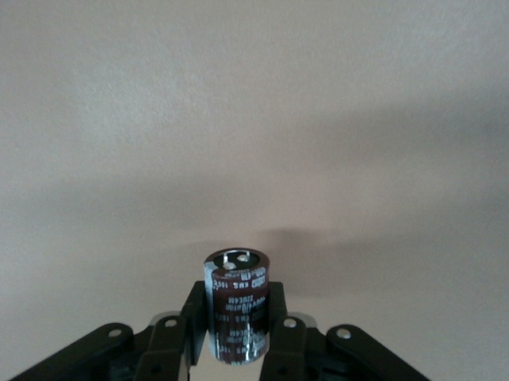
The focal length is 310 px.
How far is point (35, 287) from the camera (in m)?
0.23
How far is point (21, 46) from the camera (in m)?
0.18
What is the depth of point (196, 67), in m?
0.17
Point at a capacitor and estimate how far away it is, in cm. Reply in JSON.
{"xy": [237, 270], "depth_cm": 13.1}
